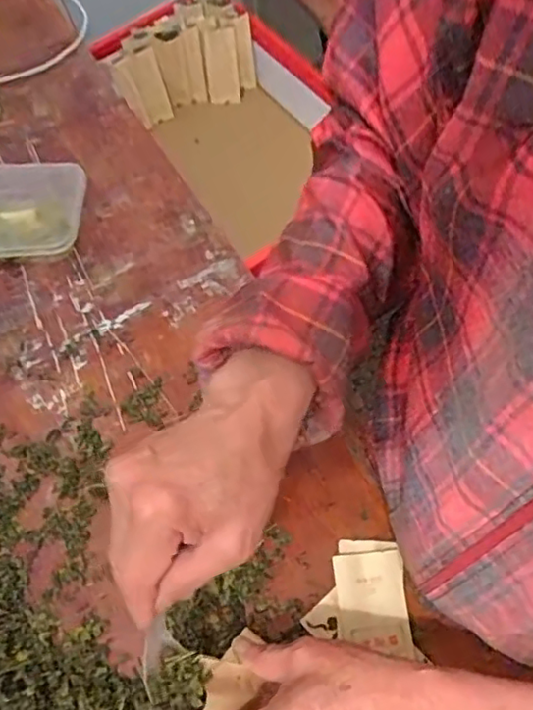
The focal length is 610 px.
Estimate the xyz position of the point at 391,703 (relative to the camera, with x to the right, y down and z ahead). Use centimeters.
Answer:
(7.1, 19.7, 31.2)

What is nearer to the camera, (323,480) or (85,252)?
(323,480)

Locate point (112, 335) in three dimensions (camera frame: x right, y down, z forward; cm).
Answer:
(-14.7, -1.2, 60.3)

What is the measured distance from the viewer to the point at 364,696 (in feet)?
1.037

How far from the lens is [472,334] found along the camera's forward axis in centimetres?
30.9

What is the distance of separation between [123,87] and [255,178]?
329 mm

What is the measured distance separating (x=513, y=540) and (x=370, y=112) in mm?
248

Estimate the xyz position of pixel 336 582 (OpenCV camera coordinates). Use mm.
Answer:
(55, 179, 455)

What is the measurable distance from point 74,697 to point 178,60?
96.7 cm

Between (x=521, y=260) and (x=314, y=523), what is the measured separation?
300 mm

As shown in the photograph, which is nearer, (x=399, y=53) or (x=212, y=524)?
(x=212, y=524)

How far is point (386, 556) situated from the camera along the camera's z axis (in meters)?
0.465

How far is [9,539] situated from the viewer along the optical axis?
0.500 m

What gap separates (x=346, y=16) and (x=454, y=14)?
0.132m

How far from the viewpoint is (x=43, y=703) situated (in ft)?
1.341

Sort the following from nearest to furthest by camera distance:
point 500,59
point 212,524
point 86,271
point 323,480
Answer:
point 500,59
point 212,524
point 323,480
point 86,271

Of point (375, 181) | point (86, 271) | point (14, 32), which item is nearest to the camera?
point (375, 181)

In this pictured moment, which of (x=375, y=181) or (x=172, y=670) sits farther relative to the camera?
(x=375, y=181)

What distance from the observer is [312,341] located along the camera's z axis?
13.62 inches

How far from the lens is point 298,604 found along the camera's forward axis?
1.523ft

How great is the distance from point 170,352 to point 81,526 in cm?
18.3

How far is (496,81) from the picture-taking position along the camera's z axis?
26.0cm

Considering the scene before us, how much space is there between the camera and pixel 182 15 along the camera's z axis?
1086 mm
